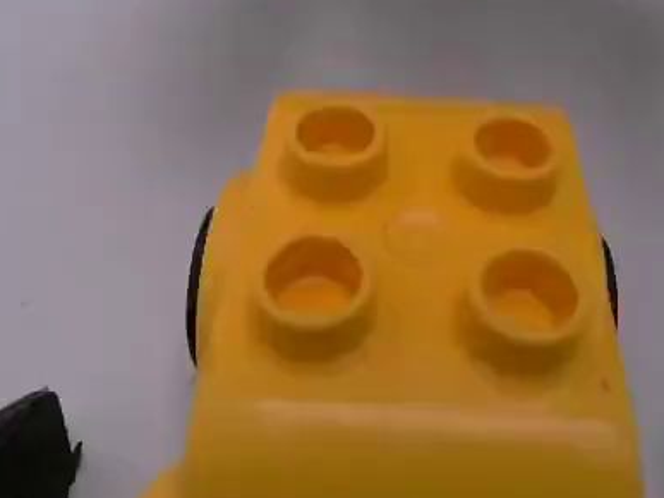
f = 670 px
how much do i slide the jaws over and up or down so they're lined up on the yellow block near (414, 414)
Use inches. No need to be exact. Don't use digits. Zero inches right and one inch up
